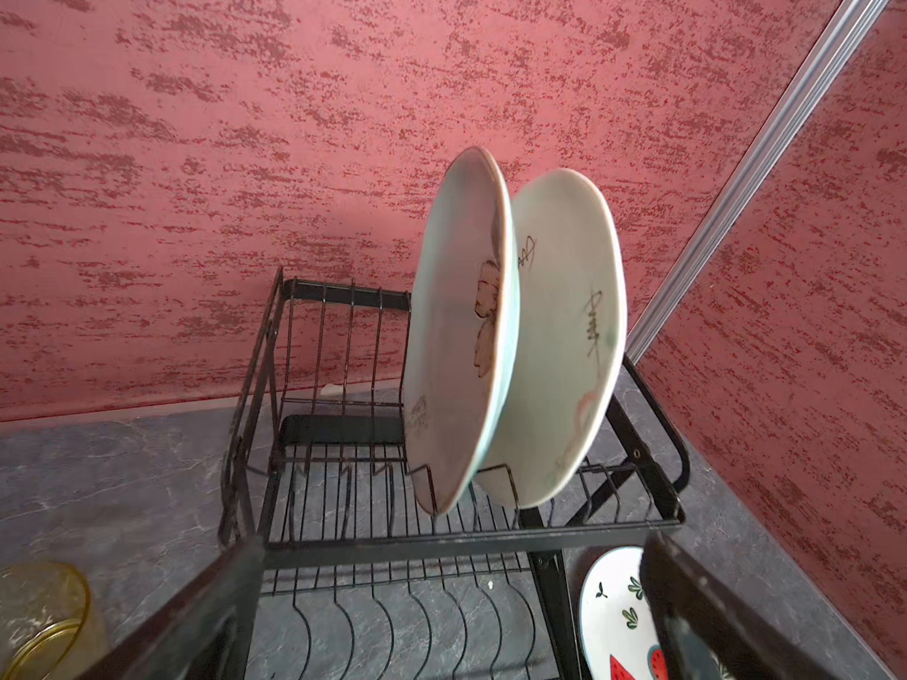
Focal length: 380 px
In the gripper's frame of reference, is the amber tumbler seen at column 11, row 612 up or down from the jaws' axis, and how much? 18.9 cm down.
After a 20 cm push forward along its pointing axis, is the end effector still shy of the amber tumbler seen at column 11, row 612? Nope.
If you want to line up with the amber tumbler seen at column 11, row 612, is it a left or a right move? Left.
